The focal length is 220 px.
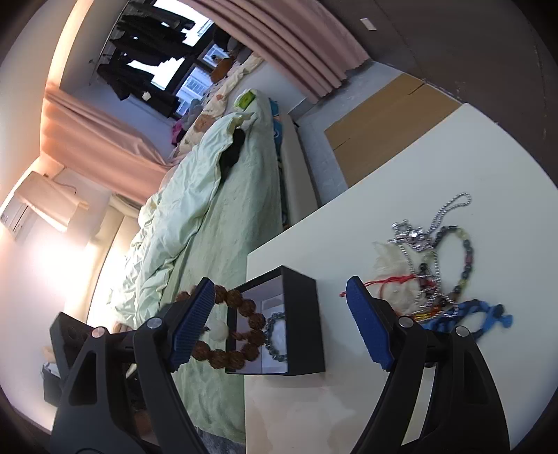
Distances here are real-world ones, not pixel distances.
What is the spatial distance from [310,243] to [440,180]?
0.192 metres

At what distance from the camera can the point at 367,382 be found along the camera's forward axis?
5.92 inches

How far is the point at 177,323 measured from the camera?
0.071m

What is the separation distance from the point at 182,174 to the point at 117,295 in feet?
3.040

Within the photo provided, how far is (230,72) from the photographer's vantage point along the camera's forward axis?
1679 mm

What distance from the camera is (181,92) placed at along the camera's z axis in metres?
2.178

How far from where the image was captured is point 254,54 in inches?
47.79

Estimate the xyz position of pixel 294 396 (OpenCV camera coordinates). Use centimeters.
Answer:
(1.7, 20.5, 19.3)

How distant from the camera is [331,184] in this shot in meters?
1.024

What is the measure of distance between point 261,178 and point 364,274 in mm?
478

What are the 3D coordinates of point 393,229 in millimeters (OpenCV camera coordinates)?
(124, 7, 210)

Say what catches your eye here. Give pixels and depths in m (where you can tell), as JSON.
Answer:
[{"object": "bed", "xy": [223, 217], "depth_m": 0.605}, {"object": "red cord", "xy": [399, 279]}, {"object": "dark multicolour bead bracelet", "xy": [468, 259]}, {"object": "silver chain", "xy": [435, 222]}]

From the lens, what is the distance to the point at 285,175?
32.16 inches

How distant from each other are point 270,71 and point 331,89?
48.1 centimetres

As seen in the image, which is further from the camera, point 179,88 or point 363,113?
point 179,88

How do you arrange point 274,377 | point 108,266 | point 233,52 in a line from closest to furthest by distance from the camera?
point 274,377 → point 233,52 → point 108,266

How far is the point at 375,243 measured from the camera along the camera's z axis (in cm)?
22.0
